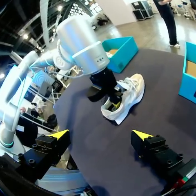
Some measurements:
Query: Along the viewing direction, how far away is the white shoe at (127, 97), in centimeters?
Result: 35.0 cm
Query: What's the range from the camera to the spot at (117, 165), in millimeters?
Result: 287 mm
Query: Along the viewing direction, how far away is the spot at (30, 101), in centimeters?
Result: 385.2 cm
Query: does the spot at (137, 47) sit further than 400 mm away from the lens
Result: yes
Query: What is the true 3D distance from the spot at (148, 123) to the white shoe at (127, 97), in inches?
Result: 5.8 in
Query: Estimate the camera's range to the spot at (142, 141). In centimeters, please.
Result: 7.5 cm
